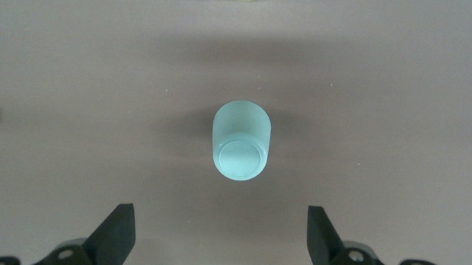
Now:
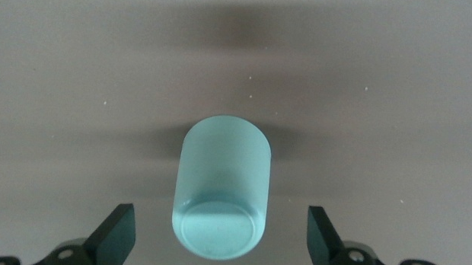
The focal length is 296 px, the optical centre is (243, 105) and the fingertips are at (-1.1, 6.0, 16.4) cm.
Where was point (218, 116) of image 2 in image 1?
[238, 100]
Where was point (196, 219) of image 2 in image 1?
[226, 153]
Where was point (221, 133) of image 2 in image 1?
[241, 110]
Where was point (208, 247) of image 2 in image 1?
[233, 171]
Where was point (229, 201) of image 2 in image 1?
[246, 140]
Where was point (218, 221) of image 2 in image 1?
[240, 155]
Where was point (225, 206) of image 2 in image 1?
[244, 143]
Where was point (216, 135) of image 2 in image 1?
[237, 110]
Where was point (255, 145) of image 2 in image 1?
[262, 116]
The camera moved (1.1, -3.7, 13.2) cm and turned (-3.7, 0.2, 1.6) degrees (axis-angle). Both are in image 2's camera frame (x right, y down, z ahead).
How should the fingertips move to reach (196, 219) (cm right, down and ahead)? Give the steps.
Same point in image 1: (226, 153)
Lens distortion: small
With the camera's turn undone = (226, 153) rotated by (3.7, -0.2, -1.6) degrees = (226, 134)
Shift in y = 134 - 219 = -85 px
Pixels from centre = 134 - 105 = 29 px
Depth = (focal length * move down - pixels from centre * move ahead) / shift = (296 * (-3.7) - 29 * 13.2) / (-85) = (-1095.2 - 382.8) / (-85) = -1478 / (-85) = 17.4 cm
Right of the camera = (x - centre x) * depth / focal length = (196 - 243) * 17.4 / 296 = -2.8 cm
Down from the camera = (y - centre y) * depth / focal length = (219 - 105) * 17.4 / 296 = 6.7 cm
From the fingertips = (right, down, depth) - fingertips = (-2.8, 6.7, 17.4) - (-1.1, 6.0, 16.4) = (-1.7, 0.7, 1.0) cm
Between the fingers? maybe
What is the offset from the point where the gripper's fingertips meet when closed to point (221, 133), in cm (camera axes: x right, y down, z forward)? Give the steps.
Same point in image 1: (241, 110)
Lens distortion: small
With the camera's turn undone = (241, 110) rotated by (3.7, -0.2, -1.6) degrees = (240, 91)
Shift in y = 91 - 133 = -42 px
Pixels from centre = 91 - 105 = -14 px
Depth = (focal length * move down - pixels from centre * move ahead) / shift = (296 * (-3.7) - (-14) * 13.2) / (-42) = (-1095.2 - (-184.8)) / (-42) = -910.4 / (-42) = 21.7 cm
Right of the camera = (x - centre x) * depth / focal length = (221 - 243) * 21.7 / 296 = -1.6 cm
Down from the camera = (y - centre y) * depth / focal length = (133 - 105) * 21.7 / 296 = 2.1 cm
From the fingertips = (right, down, depth) - fingertips = (-1.6, 2.1, 21.7) - (-1.1, 6.0, 16.4) = (-0.5, -3.9, 5.3) cm
Between the fingers? no
